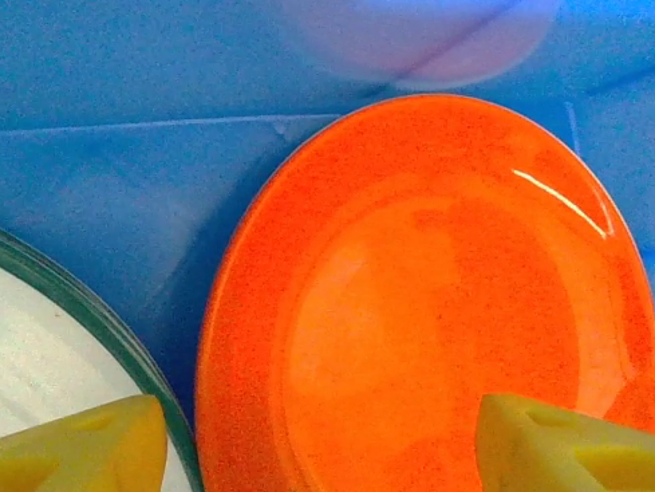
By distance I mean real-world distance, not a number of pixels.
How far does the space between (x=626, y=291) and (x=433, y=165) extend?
81mm

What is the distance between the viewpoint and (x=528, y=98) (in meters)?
0.17

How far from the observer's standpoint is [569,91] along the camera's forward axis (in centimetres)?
17.3

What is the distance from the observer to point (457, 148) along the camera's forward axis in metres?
0.15

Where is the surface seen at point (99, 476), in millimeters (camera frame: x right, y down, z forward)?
(-30, 30, 69)

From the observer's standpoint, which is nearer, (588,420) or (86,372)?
(588,420)

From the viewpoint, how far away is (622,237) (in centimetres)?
17.5

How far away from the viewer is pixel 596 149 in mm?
185

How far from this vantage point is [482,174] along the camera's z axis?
0.16 meters

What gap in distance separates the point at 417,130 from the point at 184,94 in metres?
0.06

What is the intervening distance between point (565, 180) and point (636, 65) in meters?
0.04

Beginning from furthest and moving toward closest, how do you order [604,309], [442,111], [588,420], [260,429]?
[604,309]
[442,111]
[260,429]
[588,420]

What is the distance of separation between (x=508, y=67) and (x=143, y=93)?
9.1 cm

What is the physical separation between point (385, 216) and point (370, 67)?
44 millimetres

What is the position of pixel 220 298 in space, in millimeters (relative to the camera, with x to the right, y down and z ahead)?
(-24, 12, 120)

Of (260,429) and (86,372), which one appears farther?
(260,429)

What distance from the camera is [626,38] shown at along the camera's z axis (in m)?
0.13

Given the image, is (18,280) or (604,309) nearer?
(18,280)

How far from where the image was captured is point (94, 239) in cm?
12.5

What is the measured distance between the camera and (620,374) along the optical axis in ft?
0.58

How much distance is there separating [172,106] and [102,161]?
0.073 ft

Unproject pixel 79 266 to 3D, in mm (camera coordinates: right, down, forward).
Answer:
(-59, 5, 124)

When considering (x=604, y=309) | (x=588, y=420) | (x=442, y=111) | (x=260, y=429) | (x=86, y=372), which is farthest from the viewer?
(x=604, y=309)
